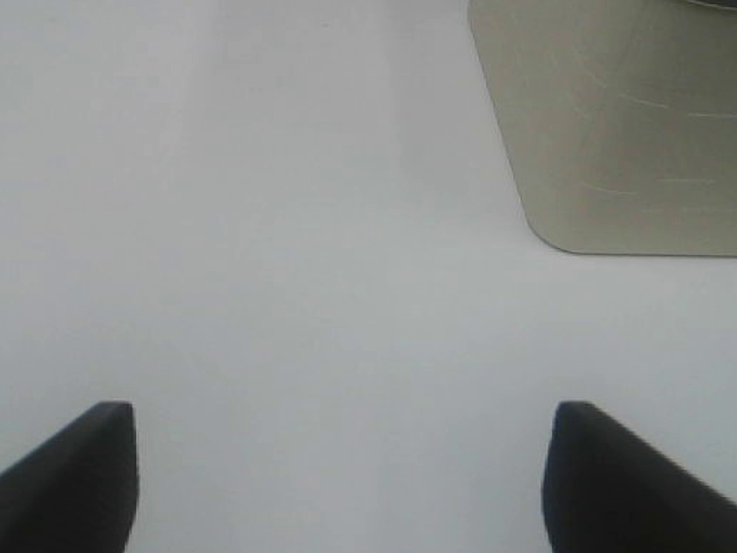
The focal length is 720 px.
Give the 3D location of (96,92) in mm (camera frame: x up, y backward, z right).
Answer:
(135, -518, -198)

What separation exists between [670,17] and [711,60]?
34 millimetres

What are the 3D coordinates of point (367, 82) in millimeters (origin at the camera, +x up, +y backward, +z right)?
(153, -562, -1)

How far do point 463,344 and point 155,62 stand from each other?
0.330m

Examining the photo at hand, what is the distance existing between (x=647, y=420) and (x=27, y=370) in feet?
1.064

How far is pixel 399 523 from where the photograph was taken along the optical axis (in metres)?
0.340

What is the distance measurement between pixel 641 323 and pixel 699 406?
0.057 m

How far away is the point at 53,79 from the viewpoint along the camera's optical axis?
1.718 feet

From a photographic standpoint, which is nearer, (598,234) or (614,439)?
(614,439)

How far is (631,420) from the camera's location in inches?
15.30

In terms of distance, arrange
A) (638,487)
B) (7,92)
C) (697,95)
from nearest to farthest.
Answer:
(638,487)
(697,95)
(7,92)

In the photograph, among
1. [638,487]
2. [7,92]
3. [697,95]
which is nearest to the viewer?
[638,487]

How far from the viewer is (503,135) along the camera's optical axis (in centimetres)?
52.8

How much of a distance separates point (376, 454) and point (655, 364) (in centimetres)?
17.1

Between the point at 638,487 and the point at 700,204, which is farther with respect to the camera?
the point at 700,204

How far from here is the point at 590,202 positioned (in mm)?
427

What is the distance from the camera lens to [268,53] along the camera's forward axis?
0.573 m

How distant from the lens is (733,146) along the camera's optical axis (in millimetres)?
389

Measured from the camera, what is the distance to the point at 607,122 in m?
0.380

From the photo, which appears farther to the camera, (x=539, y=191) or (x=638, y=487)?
(x=539, y=191)

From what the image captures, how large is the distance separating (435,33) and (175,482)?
43.7 cm

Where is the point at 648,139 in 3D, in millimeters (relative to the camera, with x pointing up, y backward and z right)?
(72, -384, 147)

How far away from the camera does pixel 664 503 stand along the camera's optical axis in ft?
0.287
